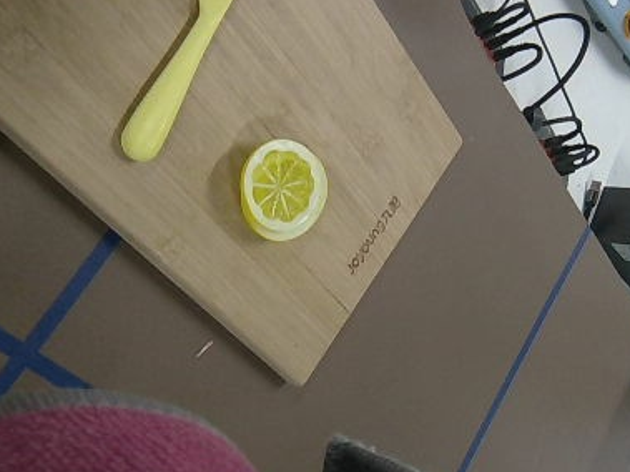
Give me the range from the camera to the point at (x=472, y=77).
63.7 cm
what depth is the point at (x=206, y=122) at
46.7 cm
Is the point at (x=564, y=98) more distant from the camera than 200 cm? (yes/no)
No
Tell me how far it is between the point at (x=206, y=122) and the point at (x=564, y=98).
53.0 cm
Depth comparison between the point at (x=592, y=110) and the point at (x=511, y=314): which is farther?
The point at (x=592, y=110)
